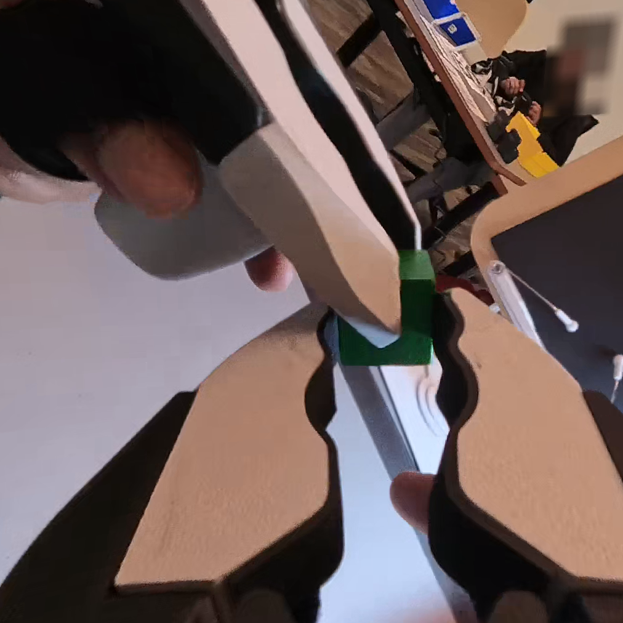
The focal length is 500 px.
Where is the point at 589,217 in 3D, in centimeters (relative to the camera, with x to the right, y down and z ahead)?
(28.2, -9.3, 46.2)

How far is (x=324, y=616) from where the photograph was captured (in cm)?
33.9

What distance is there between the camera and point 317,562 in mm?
72

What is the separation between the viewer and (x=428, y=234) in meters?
2.201

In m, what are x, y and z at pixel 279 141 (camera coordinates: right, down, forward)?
(-0.004, -0.031, 0.095)

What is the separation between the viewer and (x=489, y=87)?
2.259 m

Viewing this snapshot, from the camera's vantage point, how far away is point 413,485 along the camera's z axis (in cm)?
13.6

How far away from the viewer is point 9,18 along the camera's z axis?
9.6cm

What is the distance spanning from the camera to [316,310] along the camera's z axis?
0.120 m

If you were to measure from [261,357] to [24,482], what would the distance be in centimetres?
22.9

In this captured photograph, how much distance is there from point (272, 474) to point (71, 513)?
0.028 meters

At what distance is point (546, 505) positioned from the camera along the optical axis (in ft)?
0.214

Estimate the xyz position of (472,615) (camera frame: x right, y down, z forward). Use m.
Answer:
(0.155, 0.289, 0.434)

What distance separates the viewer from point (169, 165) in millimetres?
104
